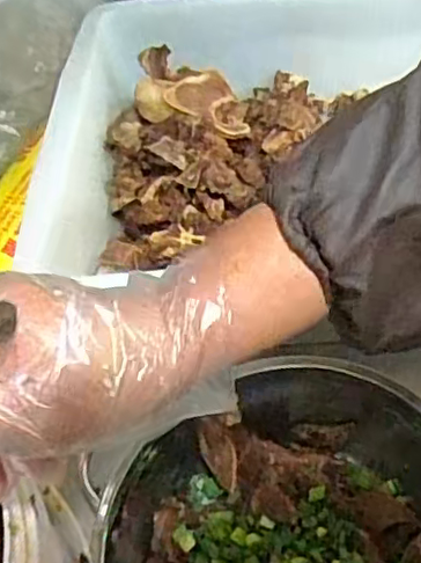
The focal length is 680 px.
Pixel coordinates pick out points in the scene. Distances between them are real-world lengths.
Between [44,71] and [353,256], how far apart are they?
62.7 centimetres

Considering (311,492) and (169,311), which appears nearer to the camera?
(169,311)

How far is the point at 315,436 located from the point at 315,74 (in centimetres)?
47.9

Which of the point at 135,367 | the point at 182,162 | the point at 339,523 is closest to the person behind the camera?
the point at 135,367

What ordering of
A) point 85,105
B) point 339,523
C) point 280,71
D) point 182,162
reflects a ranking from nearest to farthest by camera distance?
point 339,523, point 182,162, point 85,105, point 280,71

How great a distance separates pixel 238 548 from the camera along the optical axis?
1.613 feet

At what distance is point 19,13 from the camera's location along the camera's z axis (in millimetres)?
818

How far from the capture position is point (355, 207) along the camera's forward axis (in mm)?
283

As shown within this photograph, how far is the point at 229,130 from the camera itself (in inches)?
27.18

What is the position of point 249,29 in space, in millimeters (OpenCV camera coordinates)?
(46, -293, 789)

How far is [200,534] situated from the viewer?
1.686 ft

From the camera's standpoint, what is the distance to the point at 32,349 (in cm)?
26.8

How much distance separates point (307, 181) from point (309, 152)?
1.7cm

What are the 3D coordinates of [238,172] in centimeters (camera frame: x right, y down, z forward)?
(2.9, -10.8, 67.6)

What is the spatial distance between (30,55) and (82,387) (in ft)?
2.101

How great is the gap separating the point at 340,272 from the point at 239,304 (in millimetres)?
45

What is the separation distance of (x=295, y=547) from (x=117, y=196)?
374mm

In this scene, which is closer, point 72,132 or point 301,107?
point 72,132

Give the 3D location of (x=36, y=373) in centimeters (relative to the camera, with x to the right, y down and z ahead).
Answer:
(-6.3, 3.4, 26.7)

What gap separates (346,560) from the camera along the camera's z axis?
1.486ft

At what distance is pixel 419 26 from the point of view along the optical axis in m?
0.747

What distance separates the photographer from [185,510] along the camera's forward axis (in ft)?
1.717

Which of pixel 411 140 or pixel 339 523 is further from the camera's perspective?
pixel 339 523
